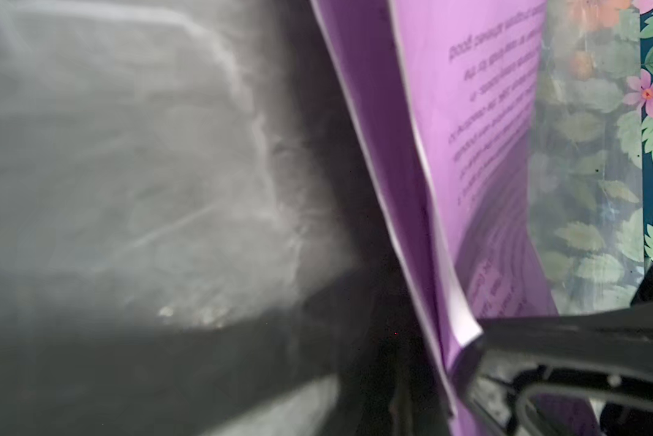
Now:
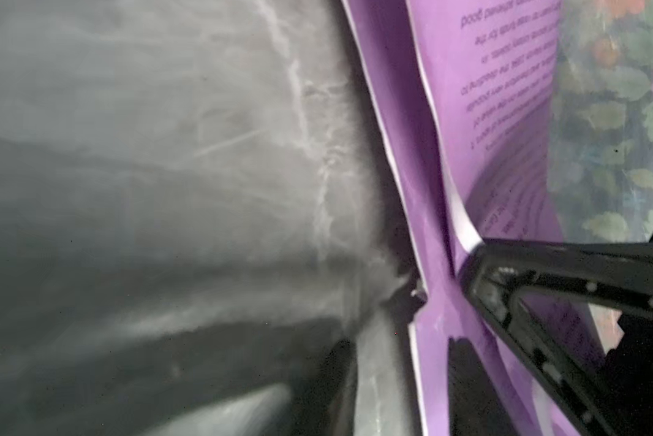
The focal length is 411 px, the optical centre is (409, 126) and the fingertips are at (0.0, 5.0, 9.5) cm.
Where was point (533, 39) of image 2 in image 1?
[519, 67]
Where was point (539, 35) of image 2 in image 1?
[525, 62]
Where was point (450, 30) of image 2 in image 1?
[438, 64]
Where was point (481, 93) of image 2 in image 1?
[468, 137]
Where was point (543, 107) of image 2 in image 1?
[525, 136]
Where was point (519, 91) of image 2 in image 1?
[504, 126]
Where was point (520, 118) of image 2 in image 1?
[504, 157]
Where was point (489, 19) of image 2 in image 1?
[478, 47]
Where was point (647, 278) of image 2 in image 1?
out of view
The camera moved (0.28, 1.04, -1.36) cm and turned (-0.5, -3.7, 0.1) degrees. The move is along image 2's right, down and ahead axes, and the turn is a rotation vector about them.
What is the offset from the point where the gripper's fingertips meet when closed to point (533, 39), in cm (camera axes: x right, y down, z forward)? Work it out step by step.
In image 1: (519, 67)
Lens distortion: small, but non-square pixels can throw off triangulation
Depth ≈ 13.6 cm
Right of the camera ≈ 4.1 cm
Down from the camera ≈ -2.7 cm
Offset = (right, down, depth) − fingertips = (4.1, -2.7, 13.6) − (0.0, 5.0, 9.5) = (4.1, -7.7, 4.1) cm
Between the fingers? no
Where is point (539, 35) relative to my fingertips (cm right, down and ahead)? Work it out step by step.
In image 1: (525, 62)
Lens distortion: small, but non-square pixels can throw off triangulation
Depth ≈ 13.9 cm
Right of the camera ≈ 4.4 cm
Down from the camera ≈ -2.9 cm
Offset = (right, down, depth) − fingertips = (4.4, -2.9, 13.9) − (0.0, 5.0, 9.5) = (4.4, -7.9, 4.4) cm
Between the fingers? no
